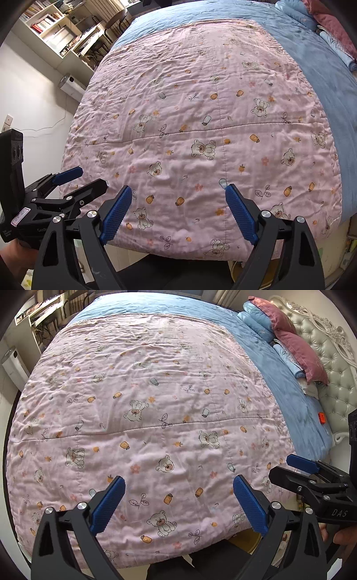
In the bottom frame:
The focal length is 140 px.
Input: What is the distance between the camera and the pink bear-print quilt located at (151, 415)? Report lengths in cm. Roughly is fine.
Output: The pink bear-print quilt located at (151, 415) sits about 31 cm away.
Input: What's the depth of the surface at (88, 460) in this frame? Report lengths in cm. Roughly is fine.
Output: Maybe 24 cm.
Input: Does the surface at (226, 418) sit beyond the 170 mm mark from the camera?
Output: yes
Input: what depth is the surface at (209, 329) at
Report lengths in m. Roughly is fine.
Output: Roughly 0.56 m from the viewpoint.
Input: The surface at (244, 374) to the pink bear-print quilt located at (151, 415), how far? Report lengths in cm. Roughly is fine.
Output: Looks like 42 cm.
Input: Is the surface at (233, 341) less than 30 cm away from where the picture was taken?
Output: no
